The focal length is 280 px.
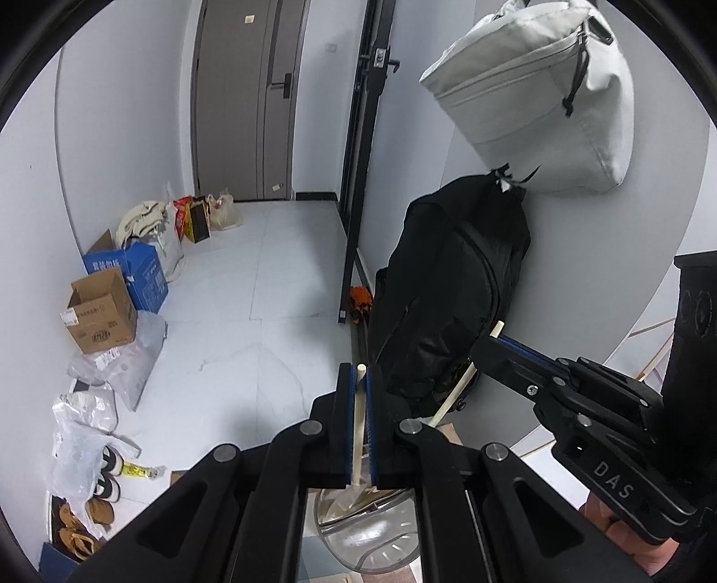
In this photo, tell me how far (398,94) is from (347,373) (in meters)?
1.066

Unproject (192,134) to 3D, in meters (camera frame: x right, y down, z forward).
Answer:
(-1.318, -1.366, 1.586)

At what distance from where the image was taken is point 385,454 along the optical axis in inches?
2.71

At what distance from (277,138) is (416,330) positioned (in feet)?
6.868

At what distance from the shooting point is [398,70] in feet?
2.450

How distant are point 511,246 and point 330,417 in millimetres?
345

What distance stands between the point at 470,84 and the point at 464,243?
20.6cm

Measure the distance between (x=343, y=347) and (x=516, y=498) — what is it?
3.387 feet

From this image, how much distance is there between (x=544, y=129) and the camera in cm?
17.1

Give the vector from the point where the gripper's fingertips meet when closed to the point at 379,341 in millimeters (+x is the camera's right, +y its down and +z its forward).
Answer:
(46, 40, 452)

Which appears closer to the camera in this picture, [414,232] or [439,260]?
[439,260]

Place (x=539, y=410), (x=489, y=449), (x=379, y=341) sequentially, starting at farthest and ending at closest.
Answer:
(x=379, y=341) > (x=539, y=410) > (x=489, y=449)

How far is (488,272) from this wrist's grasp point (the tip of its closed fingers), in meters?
0.262

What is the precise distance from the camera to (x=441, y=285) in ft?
1.218

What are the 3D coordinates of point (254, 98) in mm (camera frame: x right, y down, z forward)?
(-788, -1581, 1554)

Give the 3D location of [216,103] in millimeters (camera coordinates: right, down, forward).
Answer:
(-1101, -1572, 1497)

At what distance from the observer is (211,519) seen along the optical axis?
0.040 metres

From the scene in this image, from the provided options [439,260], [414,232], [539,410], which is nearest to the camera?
[539,410]

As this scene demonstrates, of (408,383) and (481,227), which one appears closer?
(481,227)

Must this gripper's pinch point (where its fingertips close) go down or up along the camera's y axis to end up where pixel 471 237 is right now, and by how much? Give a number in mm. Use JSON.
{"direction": "up", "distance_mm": 123}

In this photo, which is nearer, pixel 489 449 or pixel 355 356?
pixel 489 449

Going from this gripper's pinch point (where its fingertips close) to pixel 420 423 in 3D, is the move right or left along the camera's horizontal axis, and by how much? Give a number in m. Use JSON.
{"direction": "right", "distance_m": 0.019}

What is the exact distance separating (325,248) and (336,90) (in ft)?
4.269

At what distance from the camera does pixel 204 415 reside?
2.483ft

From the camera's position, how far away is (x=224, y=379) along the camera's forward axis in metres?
0.877

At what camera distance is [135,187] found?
1.072 metres

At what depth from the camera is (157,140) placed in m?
1.201
